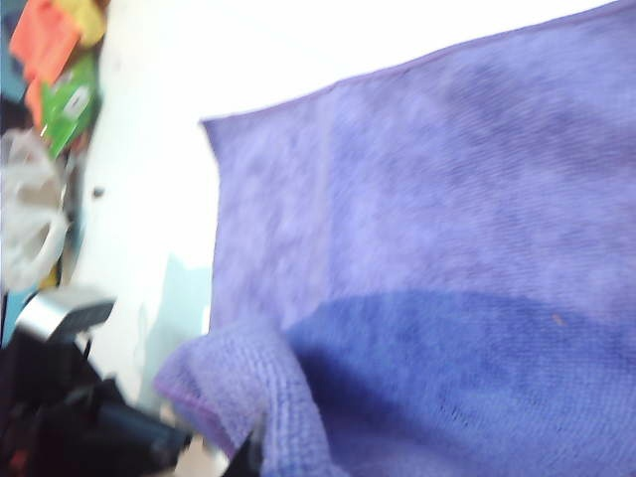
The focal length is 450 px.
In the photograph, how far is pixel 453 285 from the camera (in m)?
0.186

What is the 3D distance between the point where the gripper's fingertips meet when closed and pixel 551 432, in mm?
109

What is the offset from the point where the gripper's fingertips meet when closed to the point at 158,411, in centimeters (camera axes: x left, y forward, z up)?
(14.6, 33.0, -12.7)

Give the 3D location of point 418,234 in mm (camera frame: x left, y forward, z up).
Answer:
(-43, 205, 1)

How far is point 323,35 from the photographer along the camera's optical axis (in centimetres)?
26.2

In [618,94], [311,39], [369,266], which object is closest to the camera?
[618,94]

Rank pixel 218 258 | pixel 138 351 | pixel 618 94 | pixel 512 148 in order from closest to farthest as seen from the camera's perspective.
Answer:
pixel 618 94
pixel 512 148
pixel 218 258
pixel 138 351

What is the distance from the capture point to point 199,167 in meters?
0.388

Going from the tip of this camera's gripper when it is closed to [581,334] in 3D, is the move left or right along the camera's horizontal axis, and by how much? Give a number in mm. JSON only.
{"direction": "right", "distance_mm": 93}

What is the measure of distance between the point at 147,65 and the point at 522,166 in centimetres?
47.6

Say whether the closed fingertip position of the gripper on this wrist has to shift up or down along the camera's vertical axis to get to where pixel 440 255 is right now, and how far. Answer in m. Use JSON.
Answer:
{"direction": "up", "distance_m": 0.029}

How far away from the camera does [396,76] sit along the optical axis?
0.216m

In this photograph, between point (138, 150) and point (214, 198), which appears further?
point (138, 150)

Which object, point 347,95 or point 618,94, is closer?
point 618,94

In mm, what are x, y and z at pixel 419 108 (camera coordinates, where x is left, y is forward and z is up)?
(-44, 206, 58)

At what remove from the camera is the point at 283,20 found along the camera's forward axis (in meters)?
0.297

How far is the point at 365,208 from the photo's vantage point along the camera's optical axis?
0.760 ft

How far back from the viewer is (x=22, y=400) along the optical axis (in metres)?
0.285

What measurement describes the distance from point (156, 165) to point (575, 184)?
1.362ft

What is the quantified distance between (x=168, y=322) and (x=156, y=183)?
0.146m

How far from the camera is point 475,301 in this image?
0.578 ft

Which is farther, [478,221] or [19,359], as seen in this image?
[19,359]

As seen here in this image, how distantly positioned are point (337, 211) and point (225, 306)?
0.444 ft

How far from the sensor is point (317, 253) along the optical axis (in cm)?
25.7

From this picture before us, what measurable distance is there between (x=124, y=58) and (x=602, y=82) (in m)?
0.593

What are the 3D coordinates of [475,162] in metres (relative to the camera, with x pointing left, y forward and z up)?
(-0.062, 0.184, 0.030)
